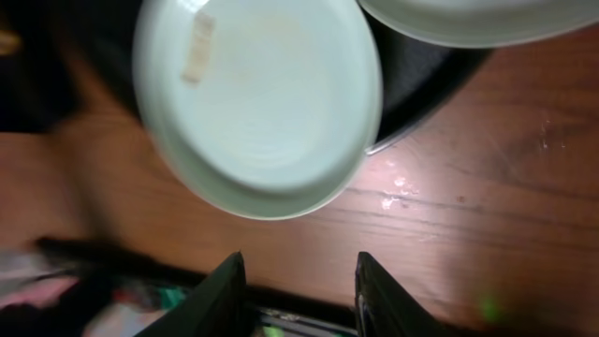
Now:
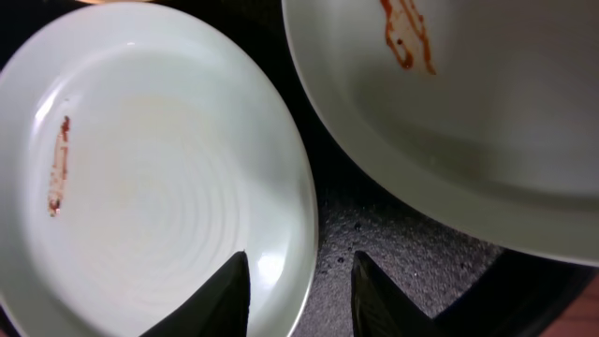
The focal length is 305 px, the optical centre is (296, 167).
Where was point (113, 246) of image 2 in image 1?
[196, 62]
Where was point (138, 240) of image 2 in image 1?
[212, 56]
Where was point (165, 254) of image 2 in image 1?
[229, 64]
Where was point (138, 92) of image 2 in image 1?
out of view
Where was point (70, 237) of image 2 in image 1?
[168, 57]
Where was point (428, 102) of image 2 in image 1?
out of view
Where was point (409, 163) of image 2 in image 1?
out of view
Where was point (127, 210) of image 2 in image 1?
[202, 35]
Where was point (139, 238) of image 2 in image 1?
[212, 55]
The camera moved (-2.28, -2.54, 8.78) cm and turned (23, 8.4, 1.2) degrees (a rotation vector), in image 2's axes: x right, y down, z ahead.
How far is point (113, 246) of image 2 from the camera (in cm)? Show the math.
Match in image 1: (196, 62)
Lens distortion: small
Corrected for the turn = (196, 62) rotated by (-23, -8.4, -1.2) degrees = (149, 189)
Shift in y = 189 − 246 = -57 px
Pixels from centre = 189 − 167 = 22 px
Depth = (focal length × move down − pixels from centre × move ahead) ÷ shift = (305 × (-2.54) − 22 × 8.78) ÷ (-57) = (-774.7 − 193.16) ÷ (-57) = -967.86 ÷ (-57) = 17.0 cm
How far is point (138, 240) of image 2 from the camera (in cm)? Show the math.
Match in image 1: (212, 56)
Lens distortion: small
Corrected for the turn = (212, 56) rotated by (-23, -8.4, -1.2) degrees = (167, 183)
Shift in y = 183 − 240 = -57 px
Pixels from centre = 183 − 167 = 16 px
Depth = (focal length × move down − pixels from centre × move ahead) ÷ shift = (305 × (-2.54) − 16 × 8.78) ÷ (-57) = (-774.7 − 140.48) ÷ (-57) = -915.18 ÷ (-57) = 16.1 cm
